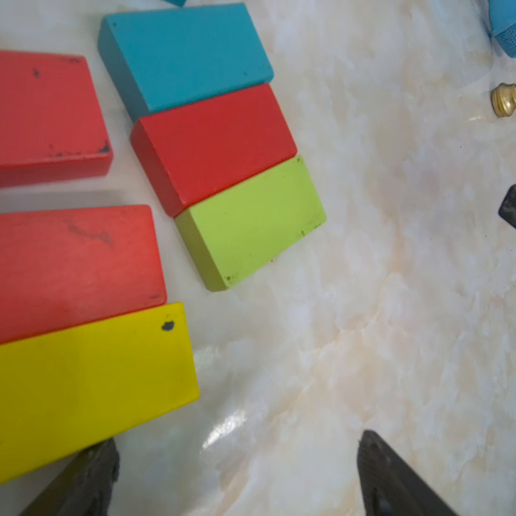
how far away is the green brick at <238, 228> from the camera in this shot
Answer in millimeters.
106mm, roughly.
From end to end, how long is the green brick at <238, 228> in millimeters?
It measures roughly 54mm.
